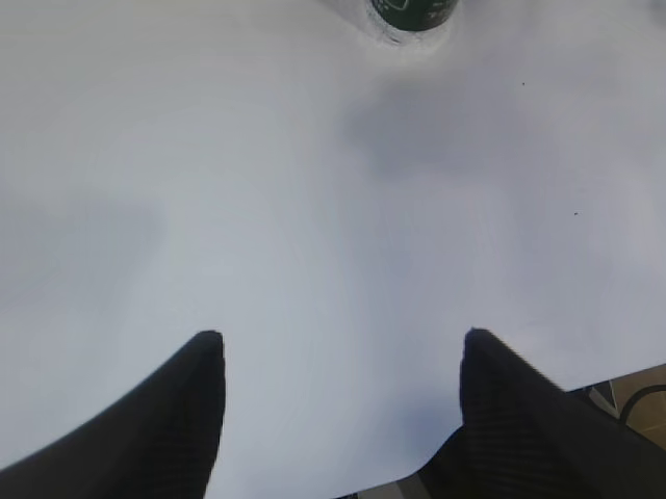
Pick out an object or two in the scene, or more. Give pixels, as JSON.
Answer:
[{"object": "water bottle", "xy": [412, 16]}]

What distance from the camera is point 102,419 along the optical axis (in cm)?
8.2

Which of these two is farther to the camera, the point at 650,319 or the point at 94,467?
the point at 650,319

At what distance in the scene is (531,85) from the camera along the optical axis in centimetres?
37.1

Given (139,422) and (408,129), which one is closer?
(139,422)

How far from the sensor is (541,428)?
0.256ft

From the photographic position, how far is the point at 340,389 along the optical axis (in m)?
0.342

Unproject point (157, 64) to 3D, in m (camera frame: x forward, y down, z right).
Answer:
(0.350, -0.114, -0.119)

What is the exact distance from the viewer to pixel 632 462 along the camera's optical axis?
68 millimetres

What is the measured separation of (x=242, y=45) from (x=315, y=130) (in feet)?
0.254

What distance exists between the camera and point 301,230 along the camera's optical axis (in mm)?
348

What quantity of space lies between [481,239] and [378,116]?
0.112m

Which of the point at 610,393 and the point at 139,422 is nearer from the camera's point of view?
the point at 139,422

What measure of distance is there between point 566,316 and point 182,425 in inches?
12.89

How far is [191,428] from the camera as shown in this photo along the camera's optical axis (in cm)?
9.7

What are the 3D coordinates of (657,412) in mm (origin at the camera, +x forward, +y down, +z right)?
(380, 132, 238)

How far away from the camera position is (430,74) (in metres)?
0.365
